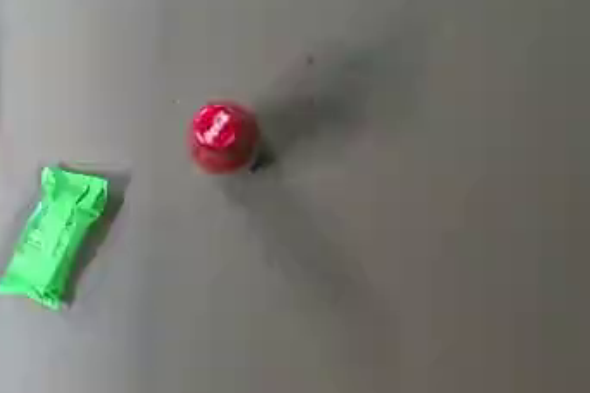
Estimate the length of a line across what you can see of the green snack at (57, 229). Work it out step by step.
Physical span ~ 11.5 cm
Opposite edges: (31, 297), (80, 172)
Apparent span = sqrt((80 - 31)**2 + (297 - 172)**2) = 134 px
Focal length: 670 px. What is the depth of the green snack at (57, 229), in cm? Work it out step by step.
Depth = focal length * physical span / apparent span = 670 * 11.5 / 134 = 57.5 cm
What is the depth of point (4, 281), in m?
0.578
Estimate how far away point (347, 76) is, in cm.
56.5
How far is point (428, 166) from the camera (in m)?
0.571
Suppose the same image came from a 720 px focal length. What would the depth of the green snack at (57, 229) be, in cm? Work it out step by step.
Depth = focal length * physical span / apparent span = 720 * 11.5 / 134 = 61.8 cm
